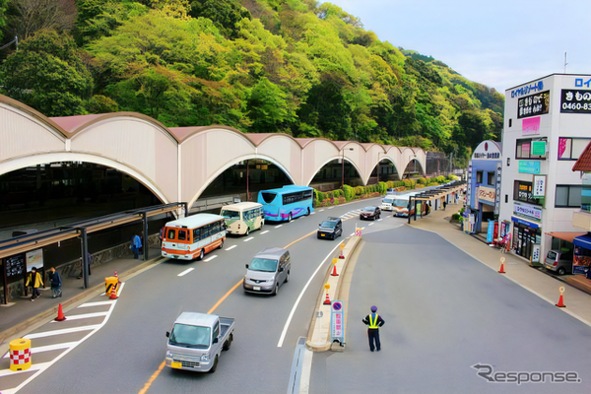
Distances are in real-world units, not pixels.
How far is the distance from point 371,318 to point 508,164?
2362cm

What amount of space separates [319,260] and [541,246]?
46.8 feet

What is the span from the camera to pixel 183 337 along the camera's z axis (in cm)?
1189

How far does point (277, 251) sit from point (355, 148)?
45.6m

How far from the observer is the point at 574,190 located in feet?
85.1

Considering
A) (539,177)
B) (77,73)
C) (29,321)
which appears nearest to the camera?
(29,321)

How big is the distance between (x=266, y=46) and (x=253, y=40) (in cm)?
253

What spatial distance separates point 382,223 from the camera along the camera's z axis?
4256cm

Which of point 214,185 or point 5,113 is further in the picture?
point 214,185

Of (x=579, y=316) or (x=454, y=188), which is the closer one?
(x=579, y=316)

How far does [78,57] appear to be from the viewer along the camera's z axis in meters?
40.5

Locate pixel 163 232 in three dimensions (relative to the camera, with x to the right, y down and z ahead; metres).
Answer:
(-7.70, 2.09, 24.03)

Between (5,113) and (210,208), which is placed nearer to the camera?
(5,113)

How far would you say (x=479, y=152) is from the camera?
128ft

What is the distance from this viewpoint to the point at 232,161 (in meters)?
35.8

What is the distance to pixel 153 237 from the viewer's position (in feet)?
91.9

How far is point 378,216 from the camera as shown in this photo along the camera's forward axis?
1761 inches

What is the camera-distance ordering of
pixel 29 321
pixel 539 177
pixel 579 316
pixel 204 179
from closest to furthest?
pixel 29 321, pixel 579 316, pixel 539 177, pixel 204 179

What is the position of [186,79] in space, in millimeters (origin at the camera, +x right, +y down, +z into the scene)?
(-11718, -12673, 44500)

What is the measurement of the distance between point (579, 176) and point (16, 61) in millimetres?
45765

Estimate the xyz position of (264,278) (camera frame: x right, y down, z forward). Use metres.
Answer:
(-1.39, 3.63, 18.48)

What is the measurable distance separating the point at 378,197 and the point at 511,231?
118ft

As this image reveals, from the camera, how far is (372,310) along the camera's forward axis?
44.1ft
